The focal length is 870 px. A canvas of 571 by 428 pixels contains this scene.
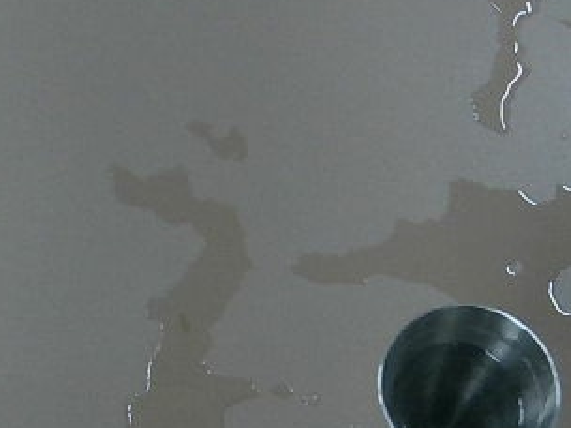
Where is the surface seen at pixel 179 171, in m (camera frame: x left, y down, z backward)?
(0.046, -0.018, -0.389)

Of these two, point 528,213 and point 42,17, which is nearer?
point 528,213

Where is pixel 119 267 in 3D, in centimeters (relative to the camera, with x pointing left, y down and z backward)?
(6.8, 2.2, -36.5)

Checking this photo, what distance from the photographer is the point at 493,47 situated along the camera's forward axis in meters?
0.43

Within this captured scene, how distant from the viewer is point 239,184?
38.5cm

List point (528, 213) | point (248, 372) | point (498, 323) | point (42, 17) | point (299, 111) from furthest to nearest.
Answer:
point (42, 17) → point (299, 111) → point (528, 213) → point (248, 372) → point (498, 323)

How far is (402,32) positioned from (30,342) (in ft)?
0.74

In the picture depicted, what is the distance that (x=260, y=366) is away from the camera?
34.3 centimetres

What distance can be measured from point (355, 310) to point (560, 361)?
0.280 ft

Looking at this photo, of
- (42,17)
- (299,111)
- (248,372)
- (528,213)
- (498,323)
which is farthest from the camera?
(42,17)

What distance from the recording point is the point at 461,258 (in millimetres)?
367

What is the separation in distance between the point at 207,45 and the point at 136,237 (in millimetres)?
107

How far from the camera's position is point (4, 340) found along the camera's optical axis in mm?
349

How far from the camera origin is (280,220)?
377mm

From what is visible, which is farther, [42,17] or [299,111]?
[42,17]

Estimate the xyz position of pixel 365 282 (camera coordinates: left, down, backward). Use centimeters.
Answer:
(-3.3, 2.9, -36.1)

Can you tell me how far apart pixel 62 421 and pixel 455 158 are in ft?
0.66

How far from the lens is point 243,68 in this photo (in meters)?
0.42

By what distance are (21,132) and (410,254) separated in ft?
0.59

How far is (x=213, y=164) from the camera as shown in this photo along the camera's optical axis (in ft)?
1.28

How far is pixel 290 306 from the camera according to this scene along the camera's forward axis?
1.168 feet

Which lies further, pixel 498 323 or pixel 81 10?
pixel 81 10

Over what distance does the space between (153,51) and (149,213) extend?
3.47 inches
